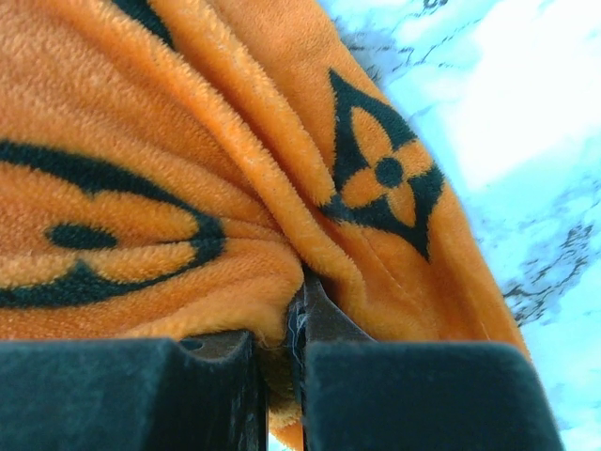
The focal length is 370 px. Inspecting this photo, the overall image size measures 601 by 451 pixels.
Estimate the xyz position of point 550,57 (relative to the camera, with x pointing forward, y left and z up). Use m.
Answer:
(0.117, -0.080, 0.054)

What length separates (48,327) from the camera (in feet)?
0.32

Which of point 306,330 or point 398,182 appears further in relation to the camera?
point 398,182

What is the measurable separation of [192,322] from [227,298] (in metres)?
0.01

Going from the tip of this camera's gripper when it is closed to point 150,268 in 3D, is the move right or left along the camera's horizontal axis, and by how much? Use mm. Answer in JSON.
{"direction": "left", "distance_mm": 38}

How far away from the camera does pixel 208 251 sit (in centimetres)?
11.7

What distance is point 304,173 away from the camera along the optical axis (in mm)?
129

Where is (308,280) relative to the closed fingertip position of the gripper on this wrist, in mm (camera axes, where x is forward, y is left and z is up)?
(-24, -9, 0)

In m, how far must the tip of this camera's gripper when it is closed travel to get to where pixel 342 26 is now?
0.10

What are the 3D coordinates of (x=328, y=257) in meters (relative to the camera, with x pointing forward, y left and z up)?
(0.126, -0.009, -0.010)

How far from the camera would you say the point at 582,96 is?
0.376 ft

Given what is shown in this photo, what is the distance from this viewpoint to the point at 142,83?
11.9 centimetres

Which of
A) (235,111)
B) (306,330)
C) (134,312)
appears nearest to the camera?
(306,330)

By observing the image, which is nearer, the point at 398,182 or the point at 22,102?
the point at 22,102

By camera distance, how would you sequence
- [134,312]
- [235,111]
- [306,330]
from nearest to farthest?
[306,330]
[134,312]
[235,111]

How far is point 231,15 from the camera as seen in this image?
136 millimetres

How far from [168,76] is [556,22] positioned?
12.4cm

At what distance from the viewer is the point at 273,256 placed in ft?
0.40

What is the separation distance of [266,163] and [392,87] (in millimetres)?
62

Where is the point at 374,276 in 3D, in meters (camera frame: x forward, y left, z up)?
(0.135, -0.026, -0.018)

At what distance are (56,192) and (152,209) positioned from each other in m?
0.03

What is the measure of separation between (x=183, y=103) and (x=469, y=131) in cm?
10.1

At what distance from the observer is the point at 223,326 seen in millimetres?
86

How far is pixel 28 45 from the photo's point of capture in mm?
109

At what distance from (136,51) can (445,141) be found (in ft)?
0.36

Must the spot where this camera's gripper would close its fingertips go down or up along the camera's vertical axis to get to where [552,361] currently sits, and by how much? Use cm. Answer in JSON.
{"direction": "down", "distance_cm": 2.9}

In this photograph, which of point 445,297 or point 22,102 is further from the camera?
point 445,297
